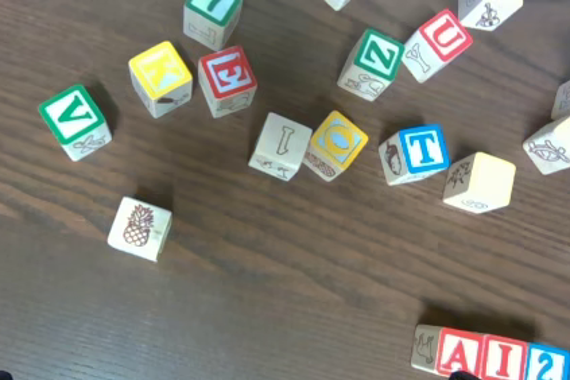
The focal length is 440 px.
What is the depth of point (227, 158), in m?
0.30
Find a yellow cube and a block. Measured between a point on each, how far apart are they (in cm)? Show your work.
Yellow cube: pixel (479, 189), depth ~ 28.5 cm
Block: pixel (70, 113), depth ~ 26.1 cm
Difference across the image ~ 26.2 cm
Depth difference = 28.5 - 26.1 = 2.4 cm
Straight-line distance = sqrt(difference across the image**2 + depth difference**2) = sqrt(26.2**2 + 2.4**2) = 26.3 cm
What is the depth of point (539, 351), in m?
0.28
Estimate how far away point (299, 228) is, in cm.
30.0
